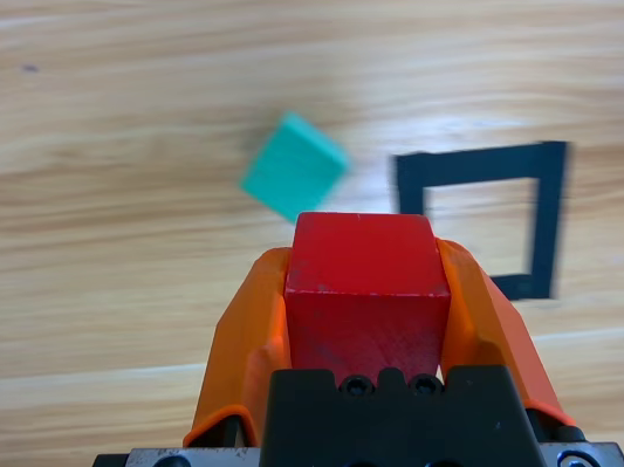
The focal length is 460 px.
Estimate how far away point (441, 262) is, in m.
0.124
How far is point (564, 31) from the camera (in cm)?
23.8
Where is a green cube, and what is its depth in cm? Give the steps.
Location: (295, 167)
Endpoints: (262, 147), (328, 193)
Apparent size = √((328 − 262)² + (193 − 147)²) = 80 px
Actual size ≈ 3.8 cm
Depth = focal length × actual size ÷ apparent size = 460 × 3.8 ÷ 80 = 21.9 cm
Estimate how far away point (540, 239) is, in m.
0.281
